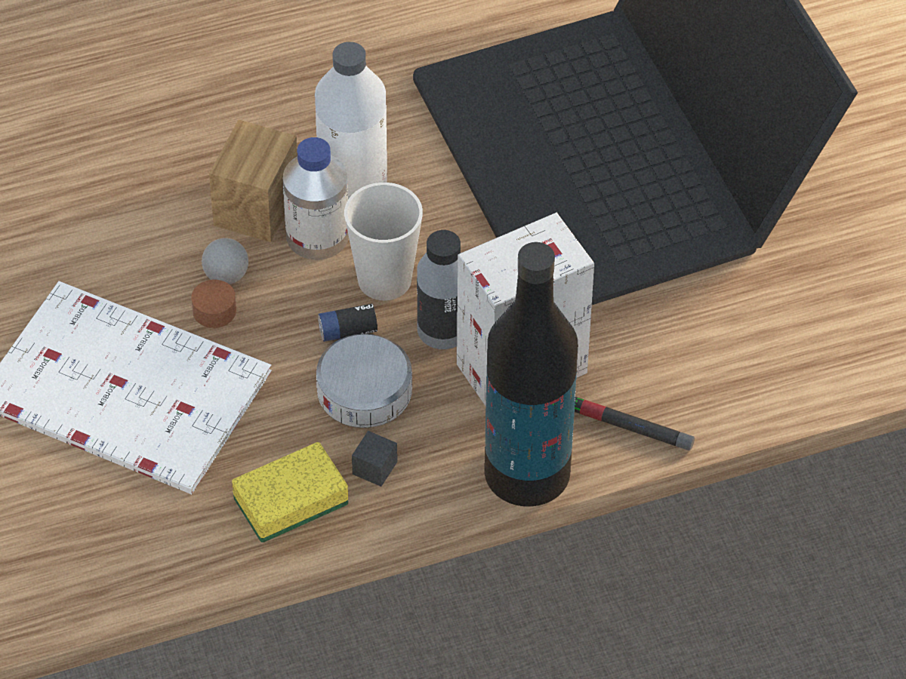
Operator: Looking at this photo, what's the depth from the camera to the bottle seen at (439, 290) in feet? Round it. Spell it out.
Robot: nine feet
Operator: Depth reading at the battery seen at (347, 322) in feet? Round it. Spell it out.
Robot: nine feet
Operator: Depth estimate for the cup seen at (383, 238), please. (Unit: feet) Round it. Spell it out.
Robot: ten feet
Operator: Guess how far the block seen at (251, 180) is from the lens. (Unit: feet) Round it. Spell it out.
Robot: ten feet
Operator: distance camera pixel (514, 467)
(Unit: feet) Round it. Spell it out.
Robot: nine feet
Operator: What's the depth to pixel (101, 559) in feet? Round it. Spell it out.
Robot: nine feet
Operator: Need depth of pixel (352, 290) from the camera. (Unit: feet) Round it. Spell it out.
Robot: ten feet
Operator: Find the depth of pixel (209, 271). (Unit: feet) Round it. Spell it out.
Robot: ten feet
